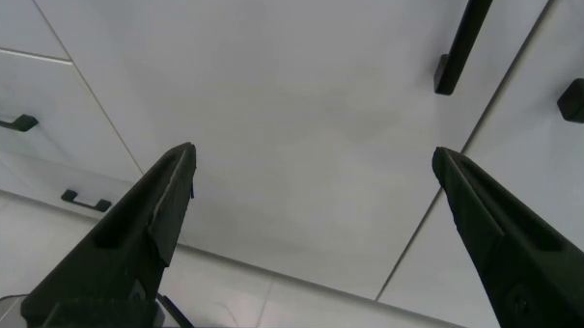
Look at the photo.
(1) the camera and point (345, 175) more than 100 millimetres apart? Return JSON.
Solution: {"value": true}
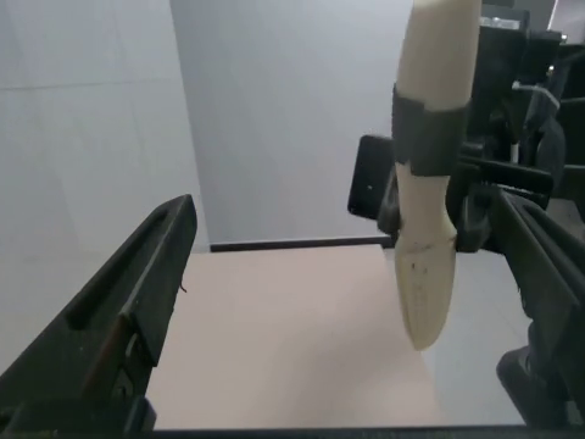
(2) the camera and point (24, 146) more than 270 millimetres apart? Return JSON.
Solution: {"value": true}
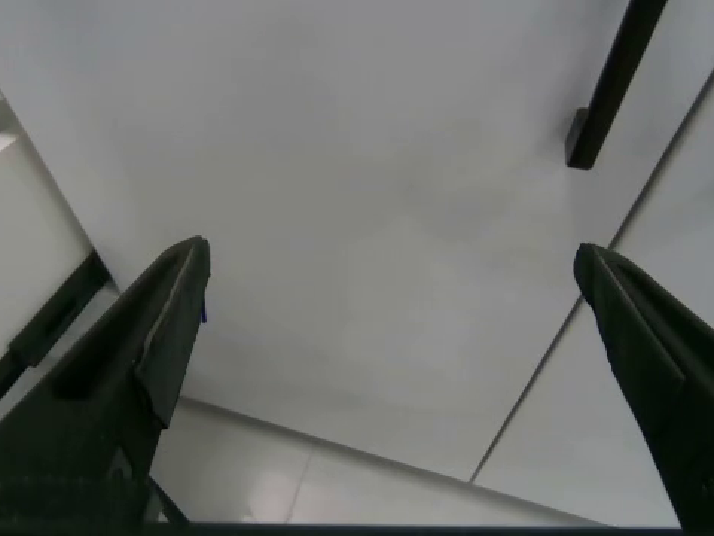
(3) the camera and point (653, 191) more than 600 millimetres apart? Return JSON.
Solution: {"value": false}
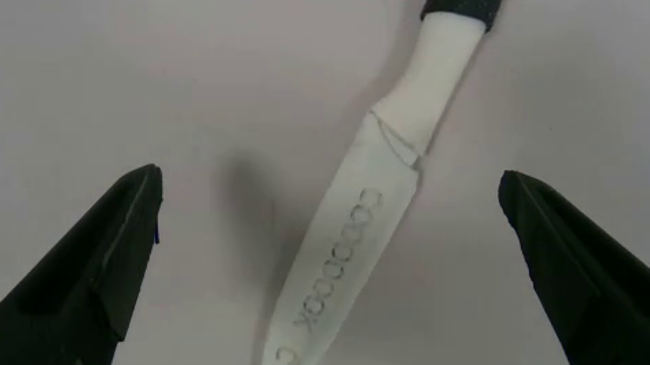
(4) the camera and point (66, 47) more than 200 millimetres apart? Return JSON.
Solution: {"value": false}
